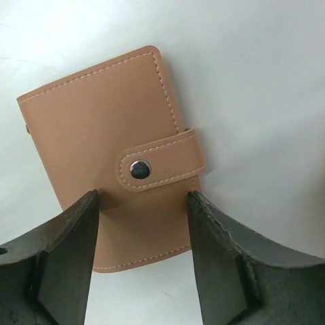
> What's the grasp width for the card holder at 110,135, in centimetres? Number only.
7.9
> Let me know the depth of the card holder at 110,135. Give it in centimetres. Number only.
14.5
